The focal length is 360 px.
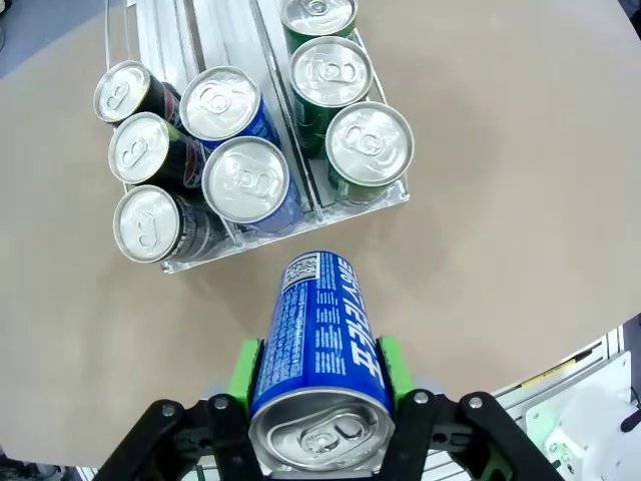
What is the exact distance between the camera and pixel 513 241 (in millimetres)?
343

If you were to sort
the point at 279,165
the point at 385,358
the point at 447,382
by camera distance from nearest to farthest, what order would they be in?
the point at 385,358 < the point at 279,165 < the point at 447,382

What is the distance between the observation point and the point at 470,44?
13.69 inches

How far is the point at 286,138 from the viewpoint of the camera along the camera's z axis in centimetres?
34.2

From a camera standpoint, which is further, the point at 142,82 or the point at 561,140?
the point at 561,140

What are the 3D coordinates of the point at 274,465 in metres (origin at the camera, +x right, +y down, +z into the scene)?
(-0.015, 0.071, 0.100)

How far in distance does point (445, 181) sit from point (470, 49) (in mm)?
166

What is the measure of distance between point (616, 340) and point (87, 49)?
3.107 ft

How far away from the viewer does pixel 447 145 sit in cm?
34.6

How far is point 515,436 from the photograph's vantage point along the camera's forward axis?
0.269 feet

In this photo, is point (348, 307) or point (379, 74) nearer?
point (348, 307)

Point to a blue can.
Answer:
(321,351)

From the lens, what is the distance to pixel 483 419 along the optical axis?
91mm

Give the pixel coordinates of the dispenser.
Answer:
(291, 235)

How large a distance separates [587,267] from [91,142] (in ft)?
1.96

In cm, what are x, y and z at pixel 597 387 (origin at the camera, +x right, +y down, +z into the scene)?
(46.8, 24.4, 45.1)

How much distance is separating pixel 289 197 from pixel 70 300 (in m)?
0.32

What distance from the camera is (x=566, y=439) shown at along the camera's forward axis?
0.42 metres

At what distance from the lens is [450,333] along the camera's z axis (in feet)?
1.12
